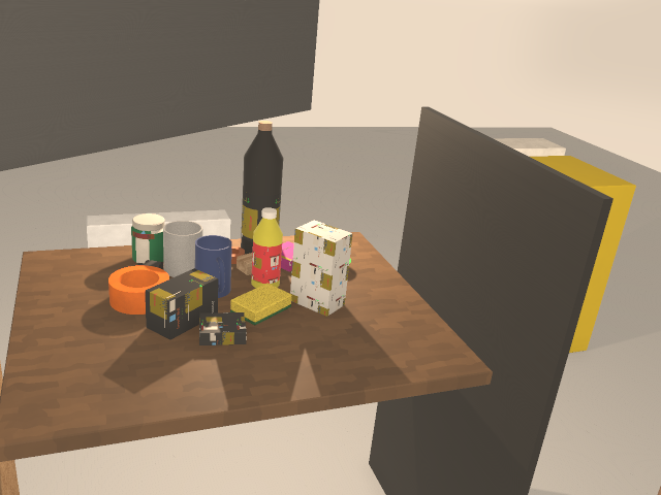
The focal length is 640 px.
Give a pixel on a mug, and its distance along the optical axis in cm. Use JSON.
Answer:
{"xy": [180, 245], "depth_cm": 134.6}

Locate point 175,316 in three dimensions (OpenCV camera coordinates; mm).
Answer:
(-278, 123, 1151)

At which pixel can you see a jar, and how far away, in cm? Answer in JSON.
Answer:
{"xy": [147, 237], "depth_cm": 138.1}

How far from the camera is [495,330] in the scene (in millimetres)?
1381

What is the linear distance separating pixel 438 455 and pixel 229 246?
0.806 meters

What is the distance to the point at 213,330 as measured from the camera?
1155 mm

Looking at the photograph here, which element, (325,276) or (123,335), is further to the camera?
(325,276)

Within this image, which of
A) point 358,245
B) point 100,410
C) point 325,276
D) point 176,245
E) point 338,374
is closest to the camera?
point 100,410

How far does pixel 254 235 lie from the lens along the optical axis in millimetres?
1330

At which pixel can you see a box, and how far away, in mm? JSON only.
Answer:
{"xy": [222, 329], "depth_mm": 1161}

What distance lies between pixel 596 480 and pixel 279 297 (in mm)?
1460

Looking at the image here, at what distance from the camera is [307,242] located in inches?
49.51

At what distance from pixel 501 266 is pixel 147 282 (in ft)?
2.396

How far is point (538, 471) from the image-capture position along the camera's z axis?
2140 millimetres

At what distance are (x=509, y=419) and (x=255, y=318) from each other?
22.83 inches

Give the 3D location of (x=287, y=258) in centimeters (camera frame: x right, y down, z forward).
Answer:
(-9.6, 2.4, 144.9)

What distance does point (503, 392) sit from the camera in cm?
136.7

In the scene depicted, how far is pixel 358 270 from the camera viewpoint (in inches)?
58.61

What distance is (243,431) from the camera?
2189 mm

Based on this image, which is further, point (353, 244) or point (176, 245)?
point (353, 244)
